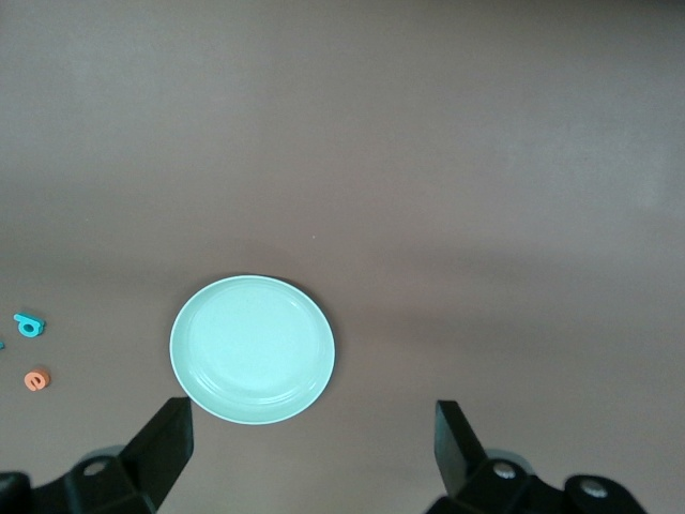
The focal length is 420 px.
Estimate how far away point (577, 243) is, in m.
0.498
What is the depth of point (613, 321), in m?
0.526
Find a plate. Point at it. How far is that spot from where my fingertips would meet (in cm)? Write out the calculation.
Where the fingertips would meet: pixel (317, 409), depth ≈ 16.4 cm
Plate: pixel (253, 350), depth ≈ 52.4 cm
Forward = object depth - fingertip depth = 52.4 - 16.4 = 36.0 cm
Right of the fingertips ≈ -10.6 cm
Down from the fingertips ≈ 5.7 cm
Distance = sqrt(forward^2 + right^2 + down^2) = sqrt(36.0^2 + (-10.6)^2 + 5.7^2) = 38.0 cm
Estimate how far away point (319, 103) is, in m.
0.454
